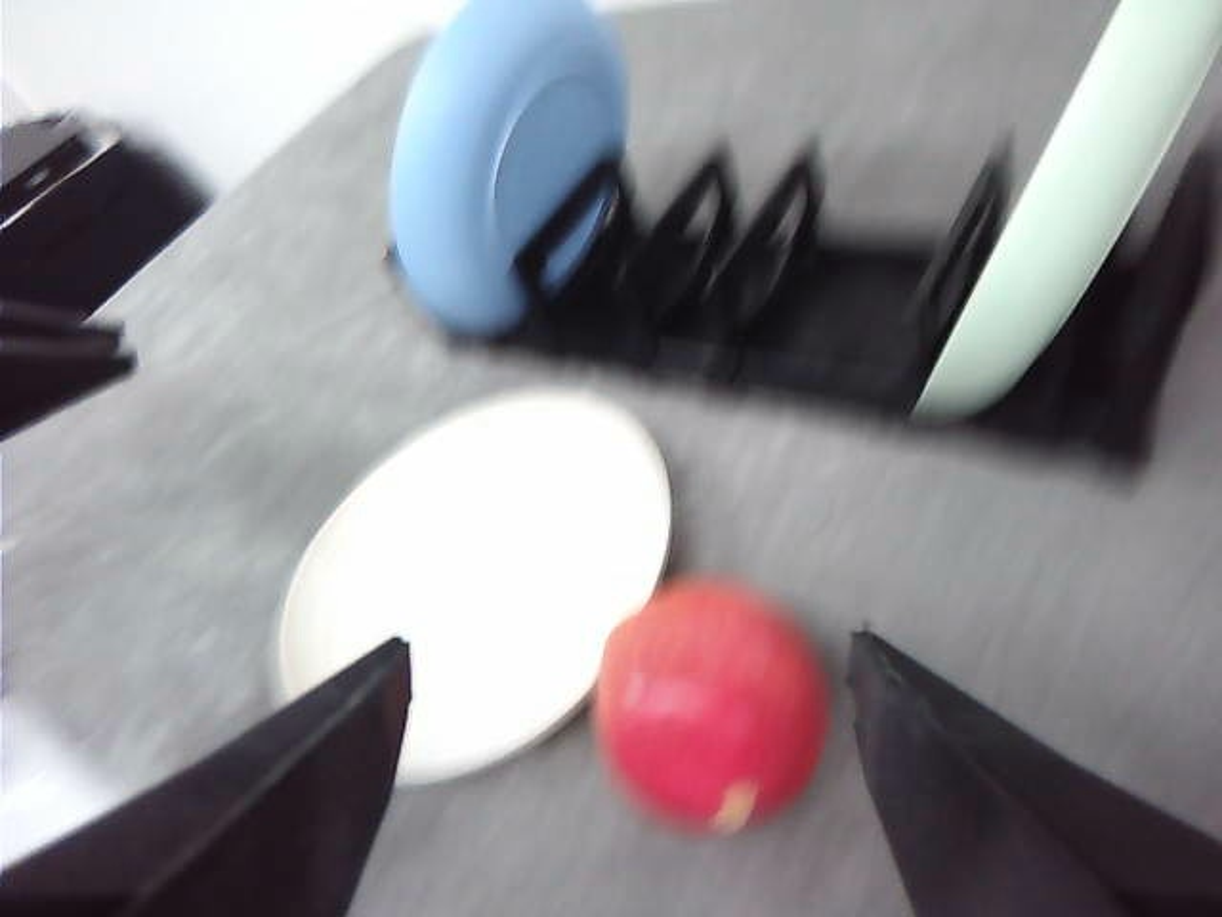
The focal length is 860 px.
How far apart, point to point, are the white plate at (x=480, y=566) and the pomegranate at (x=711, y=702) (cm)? That's roughly 19.2 cm.
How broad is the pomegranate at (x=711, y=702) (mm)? That'd be about 77 mm.
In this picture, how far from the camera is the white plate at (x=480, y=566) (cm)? Close to 42.6 cm.
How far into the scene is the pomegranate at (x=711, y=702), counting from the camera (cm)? Close to 26.1 cm.
